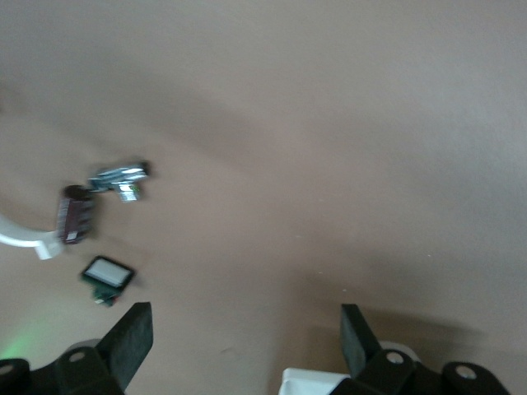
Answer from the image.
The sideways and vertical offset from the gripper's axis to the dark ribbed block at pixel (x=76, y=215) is 19 centimeters to the left and 3 centimeters up.
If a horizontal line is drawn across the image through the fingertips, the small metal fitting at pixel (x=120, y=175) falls above it.
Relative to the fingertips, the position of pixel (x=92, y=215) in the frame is higher.
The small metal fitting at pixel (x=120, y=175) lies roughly 22 centimeters from the fingertips.
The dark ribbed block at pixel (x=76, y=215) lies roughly 26 centimeters from the fingertips.
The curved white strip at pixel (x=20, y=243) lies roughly 34 centimeters from the fingertips.
